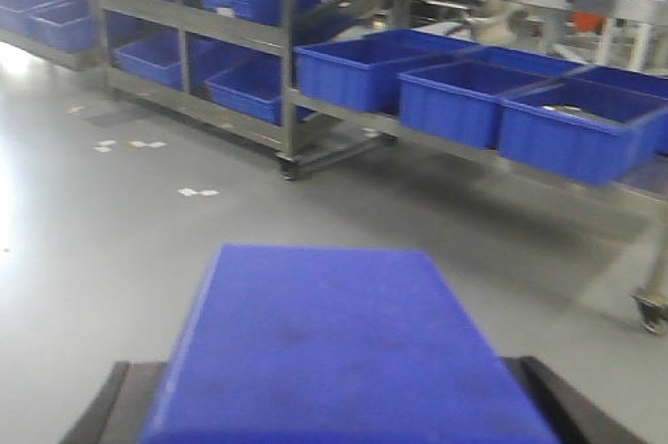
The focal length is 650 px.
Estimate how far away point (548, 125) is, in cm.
178.1
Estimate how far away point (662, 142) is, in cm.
196.3
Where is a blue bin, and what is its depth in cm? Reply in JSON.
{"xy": [585, 150], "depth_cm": 173.5}
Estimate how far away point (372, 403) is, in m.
0.082
